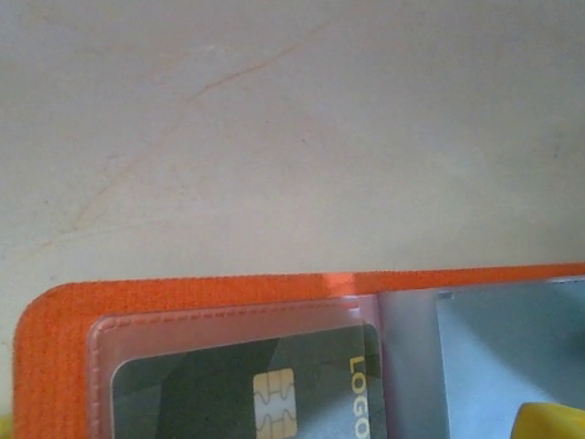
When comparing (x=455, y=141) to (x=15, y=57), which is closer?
(x=15, y=57)

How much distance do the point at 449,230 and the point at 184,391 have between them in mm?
78

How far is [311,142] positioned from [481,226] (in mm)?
48

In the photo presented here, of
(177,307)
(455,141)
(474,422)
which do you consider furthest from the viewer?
(455,141)

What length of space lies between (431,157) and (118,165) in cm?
7.4

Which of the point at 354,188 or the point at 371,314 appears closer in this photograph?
the point at 371,314

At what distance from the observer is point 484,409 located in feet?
0.320

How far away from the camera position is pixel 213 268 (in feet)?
0.339

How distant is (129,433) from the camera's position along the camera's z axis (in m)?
0.064

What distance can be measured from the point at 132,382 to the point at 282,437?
0.084ft

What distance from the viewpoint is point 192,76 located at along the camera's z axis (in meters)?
0.108

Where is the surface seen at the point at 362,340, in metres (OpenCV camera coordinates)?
(0.013, 0.022, 0.089)

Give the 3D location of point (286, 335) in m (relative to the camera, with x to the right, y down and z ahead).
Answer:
(-0.001, 0.019, 0.080)

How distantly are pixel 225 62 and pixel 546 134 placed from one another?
8.7 centimetres

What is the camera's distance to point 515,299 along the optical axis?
0.105m

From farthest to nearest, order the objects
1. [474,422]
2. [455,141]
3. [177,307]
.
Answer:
1. [455,141]
2. [474,422]
3. [177,307]

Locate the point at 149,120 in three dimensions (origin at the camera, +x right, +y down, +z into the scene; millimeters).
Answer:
(-31, -21, 104)

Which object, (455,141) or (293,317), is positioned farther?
(455,141)

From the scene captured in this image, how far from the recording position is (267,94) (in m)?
0.113

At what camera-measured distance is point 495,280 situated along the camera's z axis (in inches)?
4.63

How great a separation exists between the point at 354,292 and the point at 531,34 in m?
0.094

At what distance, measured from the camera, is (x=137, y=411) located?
2.56 inches

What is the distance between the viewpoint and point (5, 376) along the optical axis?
89 millimetres
